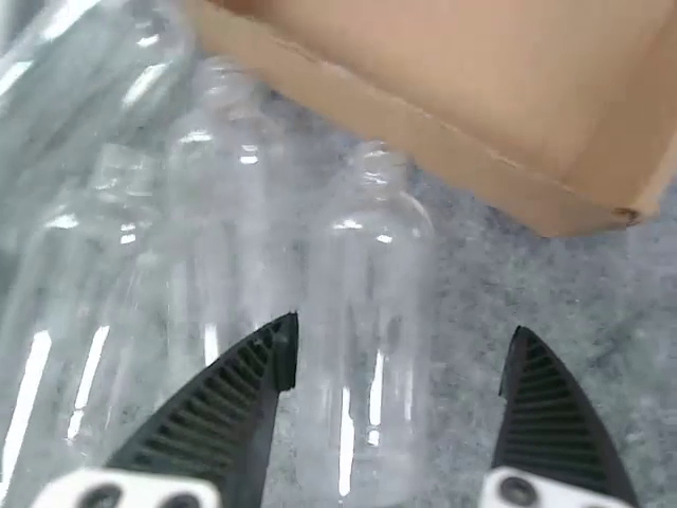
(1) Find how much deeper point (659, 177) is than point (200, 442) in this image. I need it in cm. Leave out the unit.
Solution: 4.2
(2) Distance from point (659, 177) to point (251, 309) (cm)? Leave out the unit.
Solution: 13.9
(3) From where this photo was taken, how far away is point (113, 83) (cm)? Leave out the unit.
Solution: 18.6
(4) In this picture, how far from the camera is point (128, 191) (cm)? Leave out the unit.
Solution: 18.5
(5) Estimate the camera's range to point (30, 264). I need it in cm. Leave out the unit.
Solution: 18.6
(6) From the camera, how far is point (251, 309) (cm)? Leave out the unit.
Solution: 18.3
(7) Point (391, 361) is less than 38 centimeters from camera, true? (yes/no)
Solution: Yes.
